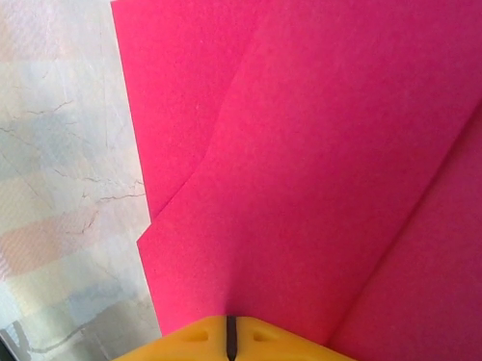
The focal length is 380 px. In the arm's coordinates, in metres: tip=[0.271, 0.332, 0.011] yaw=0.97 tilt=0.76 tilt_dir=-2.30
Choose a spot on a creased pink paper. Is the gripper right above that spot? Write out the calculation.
Creased pink paper: at (328, 154)
Where the gripper would land: (238, 332)
Error right in the picture ≈ 0.022 m
Error up in the picture ≈ 0.050 m
Picture right, in the arm's axes = (cos(yaw), sin(yaw)) = (cos(0.97), sin(0.97)) = (0.565, 0.825)
Picture up, in the arm's axes = (-sin(yaw), cos(yaw)) = (-0.825, 0.565)
Move = error right * picture right + error up * picture up = 0.022 * (0.565, 0.825) + 0.050 * (-0.825, 0.565) = (-0.029, 0.046) m
New position = tip + move = (0.271, 0.332) + (-0.029, 0.046) = (0.242, 0.378) m
Distance to move = sqrt((-0.029)^2 + 0.046^2) = 0.054 m
Lined up (within 0.02 m)? 0.054 >= 0.02, so no
